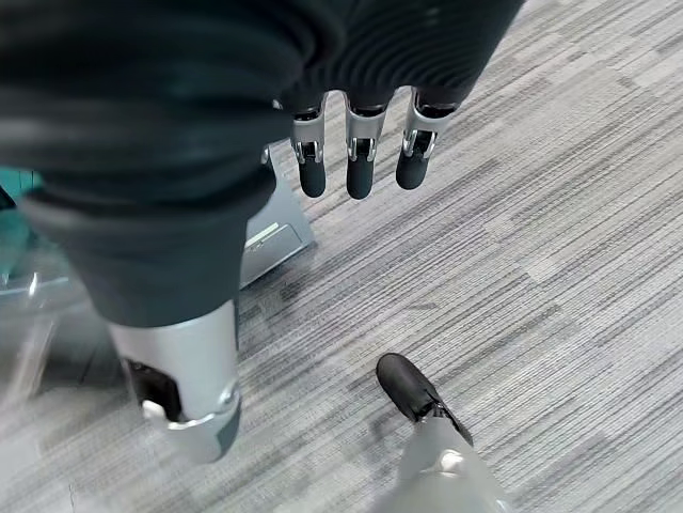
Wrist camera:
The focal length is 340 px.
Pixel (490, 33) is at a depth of 7.5 cm.
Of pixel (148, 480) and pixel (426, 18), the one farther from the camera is pixel (148, 480).
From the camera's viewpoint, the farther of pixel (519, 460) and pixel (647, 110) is pixel (647, 110).
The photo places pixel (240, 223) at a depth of 6.3 cm.
